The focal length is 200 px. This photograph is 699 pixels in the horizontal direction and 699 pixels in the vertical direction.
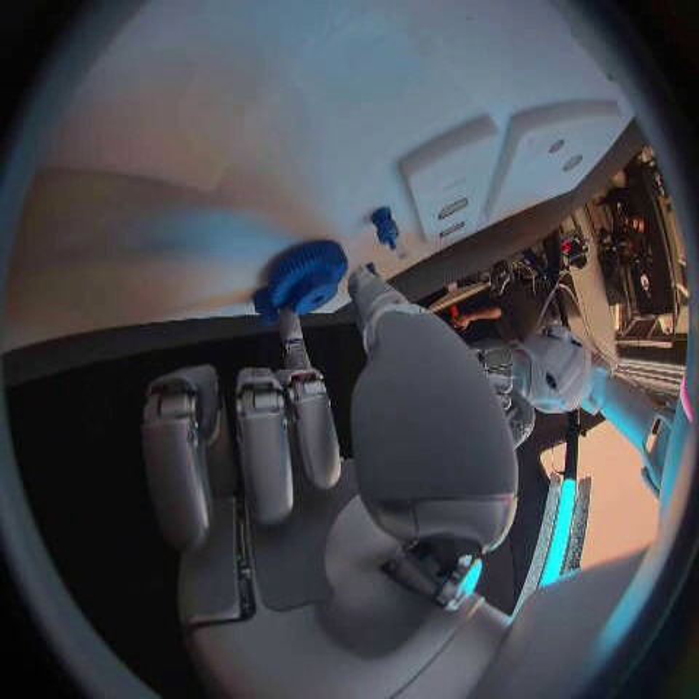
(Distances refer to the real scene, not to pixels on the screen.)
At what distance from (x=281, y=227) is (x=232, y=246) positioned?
0.028 m

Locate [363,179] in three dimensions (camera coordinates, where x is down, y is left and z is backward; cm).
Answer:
(-6.7, -0.9, -8.2)

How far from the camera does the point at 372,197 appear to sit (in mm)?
96

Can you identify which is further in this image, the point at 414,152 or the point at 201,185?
the point at 414,152

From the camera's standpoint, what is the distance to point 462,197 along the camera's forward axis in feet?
0.334

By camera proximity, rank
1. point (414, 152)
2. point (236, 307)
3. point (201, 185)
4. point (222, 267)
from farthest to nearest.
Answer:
point (236, 307), point (222, 267), point (414, 152), point (201, 185)

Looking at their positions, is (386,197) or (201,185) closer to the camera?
(201,185)

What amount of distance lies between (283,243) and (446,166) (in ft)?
0.314

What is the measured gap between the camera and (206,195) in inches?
2.15

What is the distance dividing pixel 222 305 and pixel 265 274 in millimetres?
45

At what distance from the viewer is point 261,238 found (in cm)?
9.4

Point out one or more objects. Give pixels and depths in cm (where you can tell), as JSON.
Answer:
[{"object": "board", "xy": [291, 131]}, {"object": "gear", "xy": [302, 278], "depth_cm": 12.8}]

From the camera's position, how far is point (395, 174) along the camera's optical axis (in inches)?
3.28

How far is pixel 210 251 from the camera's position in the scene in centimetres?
8.2

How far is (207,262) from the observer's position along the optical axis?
8.8 centimetres

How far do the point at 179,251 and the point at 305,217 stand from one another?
0.065 meters

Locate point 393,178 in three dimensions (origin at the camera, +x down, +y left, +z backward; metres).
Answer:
(-0.072, -0.026, -0.086)

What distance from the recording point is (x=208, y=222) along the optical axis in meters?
0.066
